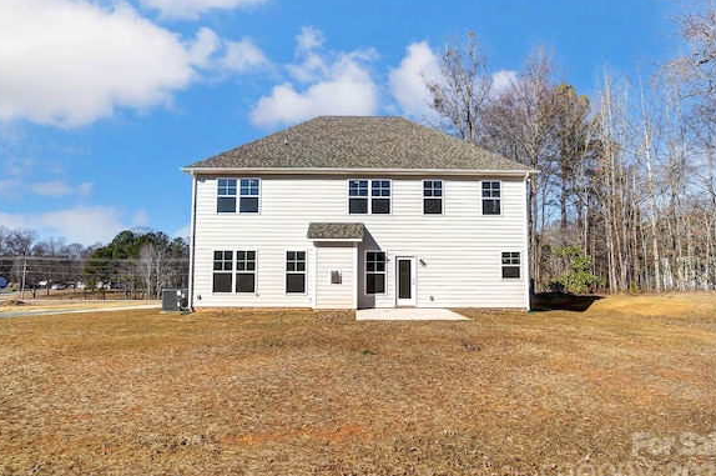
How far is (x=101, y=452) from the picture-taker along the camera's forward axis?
3599 millimetres

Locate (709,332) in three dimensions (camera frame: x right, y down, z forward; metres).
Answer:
(9.33, 2.52, 10.63)

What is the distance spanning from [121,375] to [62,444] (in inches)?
102

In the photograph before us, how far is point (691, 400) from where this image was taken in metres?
5.09

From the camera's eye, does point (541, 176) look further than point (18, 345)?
Yes

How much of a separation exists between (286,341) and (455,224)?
8.68m

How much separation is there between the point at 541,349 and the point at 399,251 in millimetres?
7461

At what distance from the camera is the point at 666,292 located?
18.0 metres

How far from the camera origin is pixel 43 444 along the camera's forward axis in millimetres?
3791

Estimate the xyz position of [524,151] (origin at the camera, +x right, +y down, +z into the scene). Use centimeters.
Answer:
(1023, -529, 2475)

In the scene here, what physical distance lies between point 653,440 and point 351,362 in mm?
4239

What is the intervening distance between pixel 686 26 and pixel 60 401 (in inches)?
645

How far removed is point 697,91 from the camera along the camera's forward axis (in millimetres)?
11616

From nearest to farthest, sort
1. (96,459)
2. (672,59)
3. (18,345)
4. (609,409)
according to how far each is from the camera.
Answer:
(96,459) → (609,409) → (18,345) → (672,59)

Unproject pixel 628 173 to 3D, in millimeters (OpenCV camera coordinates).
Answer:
(15761, -3786, 23443)

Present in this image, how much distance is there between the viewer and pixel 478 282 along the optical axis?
15059 millimetres

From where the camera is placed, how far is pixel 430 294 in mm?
15072

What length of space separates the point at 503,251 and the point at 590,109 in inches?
622

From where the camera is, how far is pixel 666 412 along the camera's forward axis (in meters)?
4.64

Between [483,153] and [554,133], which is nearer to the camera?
[483,153]

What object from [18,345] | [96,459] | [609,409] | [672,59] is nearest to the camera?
[96,459]

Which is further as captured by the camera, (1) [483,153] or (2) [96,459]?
(1) [483,153]

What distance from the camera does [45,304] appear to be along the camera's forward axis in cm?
2357
